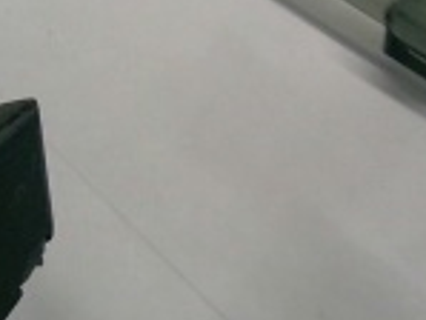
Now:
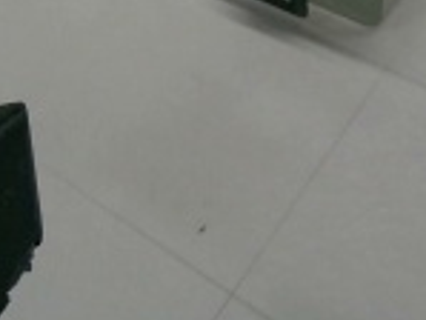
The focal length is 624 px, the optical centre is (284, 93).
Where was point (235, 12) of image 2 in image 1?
[370, 72]
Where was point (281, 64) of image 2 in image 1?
[420, 147]
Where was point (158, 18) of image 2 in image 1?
[277, 65]
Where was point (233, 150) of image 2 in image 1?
[356, 250]
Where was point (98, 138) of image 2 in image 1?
[200, 209]
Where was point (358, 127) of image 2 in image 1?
out of view
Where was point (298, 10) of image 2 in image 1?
out of view
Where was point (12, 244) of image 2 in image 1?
on the gripper
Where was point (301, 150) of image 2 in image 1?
out of view
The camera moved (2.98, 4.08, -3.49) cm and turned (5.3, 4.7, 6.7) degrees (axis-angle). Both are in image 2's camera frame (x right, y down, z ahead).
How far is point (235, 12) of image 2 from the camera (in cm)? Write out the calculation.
In image 1: (370, 72)
Lens distortion: small
With the camera's turn undone = (370, 72) rotated by (-5.3, -4.7, -6.7) degrees = (319, 123)
Disparity in y = 123 - 12 = 111 px
Pixels from centre = 123 - 93 = 30 px
Depth = (focal length * move down - pixels from centre * move ahead) / disparity = (624 * 4.08 - 30 * (-3.49)) / 111 = (2545.92 - (-104.7)) / 111 = 2650.62 / 111 = 23.9 cm
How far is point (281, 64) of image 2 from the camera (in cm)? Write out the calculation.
In image 1: (420, 147)
Lens distortion: small
With the camera's turn undone = (420, 147) rotated by (-5.3, -4.7, -6.7) degrees = (377, 191)
Disparity in y = 191 - 64 = 127 px
Pixels from centre = 191 - 93 = 98 px
Depth = (focal length * move down - pixels from centre * move ahead) / disparity = (624 * 4.08 - 98 * (-3.49)) / 127 = (2545.92 - (-342.02)) / 127 = 2887.94 / 127 = 22.7 cm
